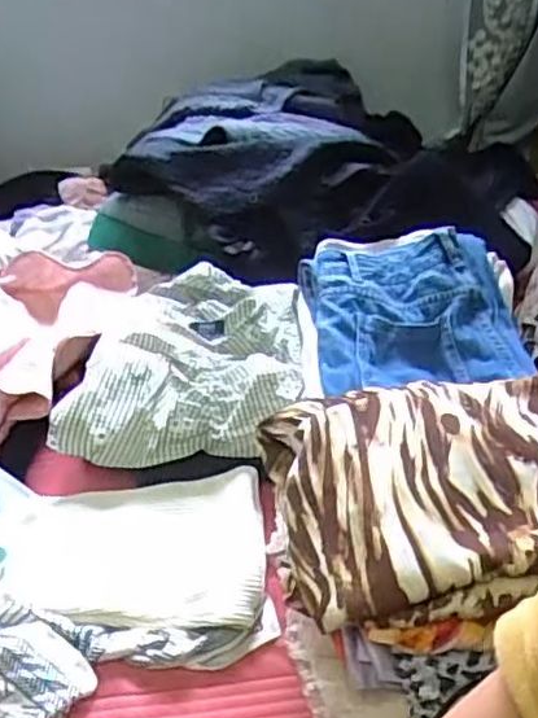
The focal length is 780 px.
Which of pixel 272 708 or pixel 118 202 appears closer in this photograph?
pixel 272 708

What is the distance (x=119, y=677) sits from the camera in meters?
0.669

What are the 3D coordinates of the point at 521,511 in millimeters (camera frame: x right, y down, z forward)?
(200, 120, 599)

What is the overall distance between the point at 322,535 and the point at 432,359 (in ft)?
1.156

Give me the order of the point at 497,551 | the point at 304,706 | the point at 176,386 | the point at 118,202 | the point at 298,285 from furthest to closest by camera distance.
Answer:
the point at 118,202, the point at 298,285, the point at 176,386, the point at 304,706, the point at 497,551

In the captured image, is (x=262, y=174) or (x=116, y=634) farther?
(x=262, y=174)

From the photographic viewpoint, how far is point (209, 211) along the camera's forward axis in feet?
3.405

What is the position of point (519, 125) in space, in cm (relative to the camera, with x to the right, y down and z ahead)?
(40.6, -37.8, 127.8)

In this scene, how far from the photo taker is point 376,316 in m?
0.895

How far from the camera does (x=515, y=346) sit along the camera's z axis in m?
0.886

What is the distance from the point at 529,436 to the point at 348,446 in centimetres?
15.9

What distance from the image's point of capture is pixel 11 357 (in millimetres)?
898

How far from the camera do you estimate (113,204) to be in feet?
3.818

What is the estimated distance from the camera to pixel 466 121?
1.271 m

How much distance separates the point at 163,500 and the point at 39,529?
0.127m

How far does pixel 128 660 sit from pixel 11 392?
13.67 inches

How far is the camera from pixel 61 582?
0.722m

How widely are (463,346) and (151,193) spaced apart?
490 millimetres

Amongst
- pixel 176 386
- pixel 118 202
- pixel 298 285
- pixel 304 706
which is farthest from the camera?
pixel 118 202

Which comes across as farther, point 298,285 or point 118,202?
point 118,202

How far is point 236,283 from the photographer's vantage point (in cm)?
98.1

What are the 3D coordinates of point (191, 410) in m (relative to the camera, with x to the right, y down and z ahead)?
(-0.081, 0.054, 0.816)

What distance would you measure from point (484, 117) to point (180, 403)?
2.504ft
